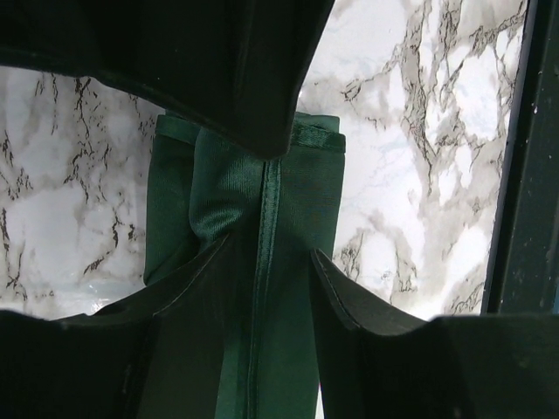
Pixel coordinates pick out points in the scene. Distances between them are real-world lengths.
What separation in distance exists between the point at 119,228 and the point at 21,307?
0.05 meters

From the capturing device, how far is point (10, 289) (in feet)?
0.46

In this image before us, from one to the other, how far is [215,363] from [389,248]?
132 mm

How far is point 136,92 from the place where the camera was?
0.08 meters

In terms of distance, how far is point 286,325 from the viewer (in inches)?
6.27

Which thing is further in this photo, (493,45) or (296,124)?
(493,45)

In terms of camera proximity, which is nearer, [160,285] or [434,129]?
[160,285]

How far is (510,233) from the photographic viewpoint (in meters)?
0.24

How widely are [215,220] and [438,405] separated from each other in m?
0.12

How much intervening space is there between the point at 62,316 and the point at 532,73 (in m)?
0.31

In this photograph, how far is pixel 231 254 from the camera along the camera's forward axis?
0.14 metres

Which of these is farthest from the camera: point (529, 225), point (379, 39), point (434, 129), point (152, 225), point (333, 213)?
point (529, 225)

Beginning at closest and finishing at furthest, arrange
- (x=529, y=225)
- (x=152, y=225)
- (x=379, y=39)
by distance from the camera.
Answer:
(x=152, y=225) → (x=379, y=39) → (x=529, y=225)

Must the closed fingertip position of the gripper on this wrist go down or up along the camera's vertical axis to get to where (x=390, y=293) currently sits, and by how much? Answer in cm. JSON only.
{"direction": "down", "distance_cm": 3.0}

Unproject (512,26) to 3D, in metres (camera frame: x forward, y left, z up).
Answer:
(0.219, -0.149, 0.121)

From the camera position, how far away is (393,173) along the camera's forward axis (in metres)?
0.20

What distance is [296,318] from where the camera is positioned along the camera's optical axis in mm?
162

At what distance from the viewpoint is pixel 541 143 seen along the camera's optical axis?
0.24 meters

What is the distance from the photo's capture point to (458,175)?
0.713ft

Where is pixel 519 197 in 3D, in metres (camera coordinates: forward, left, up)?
(0.241, -0.169, 0.011)

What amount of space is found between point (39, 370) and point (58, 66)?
0.05 m

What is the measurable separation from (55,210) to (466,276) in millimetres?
242

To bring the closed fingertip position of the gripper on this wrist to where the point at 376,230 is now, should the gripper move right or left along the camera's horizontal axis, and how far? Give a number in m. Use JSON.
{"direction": "right", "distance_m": 0.062}

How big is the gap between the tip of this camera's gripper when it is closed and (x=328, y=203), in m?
0.04

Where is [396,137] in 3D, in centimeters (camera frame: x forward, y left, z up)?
(19.7, -6.6, 4.4)

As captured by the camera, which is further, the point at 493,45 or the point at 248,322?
the point at 493,45

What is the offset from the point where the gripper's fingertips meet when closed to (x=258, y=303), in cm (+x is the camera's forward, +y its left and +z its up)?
(0.1, 0.4, -2.1)
